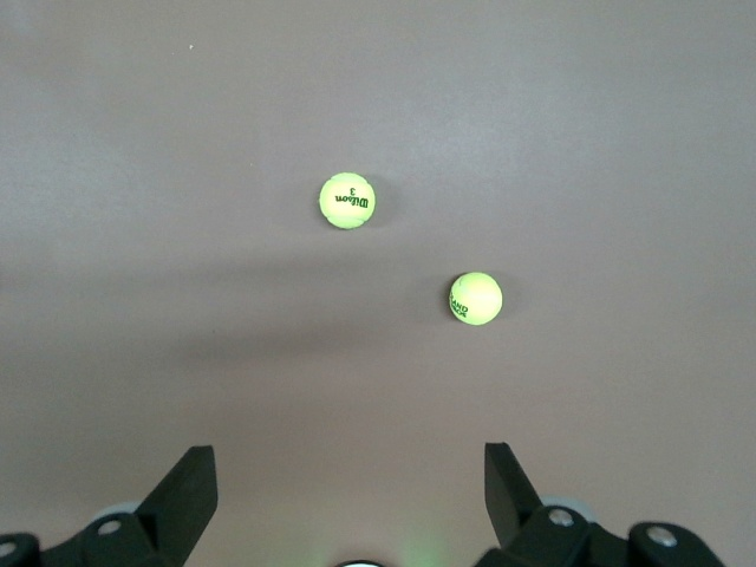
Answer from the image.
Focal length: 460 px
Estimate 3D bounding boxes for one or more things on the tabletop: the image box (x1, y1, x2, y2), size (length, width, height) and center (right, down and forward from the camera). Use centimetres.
1. yellow tennis ball: [449, 272, 503, 325], [6.2, 6.2, 6.3], [12.4, 1.6, 59.7] cm

